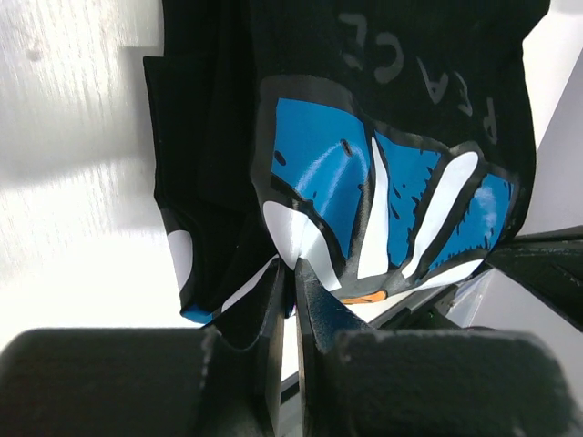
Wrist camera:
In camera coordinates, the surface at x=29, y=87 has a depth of 0.13 meters.
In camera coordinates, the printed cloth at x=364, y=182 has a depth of 0.13 meters.
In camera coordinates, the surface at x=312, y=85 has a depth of 0.12 meters.
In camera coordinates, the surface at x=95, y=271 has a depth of 0.18 meters.
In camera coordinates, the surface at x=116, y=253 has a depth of 0.18 meters.
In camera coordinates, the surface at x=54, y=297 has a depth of 0.17 meters.
